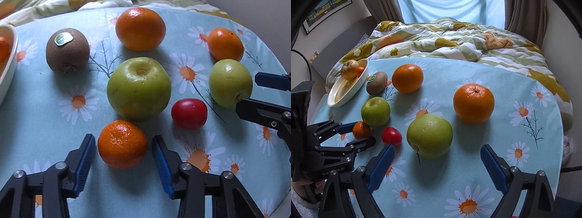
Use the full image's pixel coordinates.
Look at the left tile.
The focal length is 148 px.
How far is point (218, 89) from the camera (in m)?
0.13
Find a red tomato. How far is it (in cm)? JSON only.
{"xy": [189, 113], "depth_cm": 11.8}
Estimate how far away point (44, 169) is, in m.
0.11
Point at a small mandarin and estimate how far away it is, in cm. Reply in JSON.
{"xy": [122, 144], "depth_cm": 9.6}
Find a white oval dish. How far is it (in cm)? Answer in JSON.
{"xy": [5, 73], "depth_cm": 11.2}
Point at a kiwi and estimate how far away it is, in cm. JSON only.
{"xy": [67, 50], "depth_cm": 13.0}
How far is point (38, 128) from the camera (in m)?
0.13
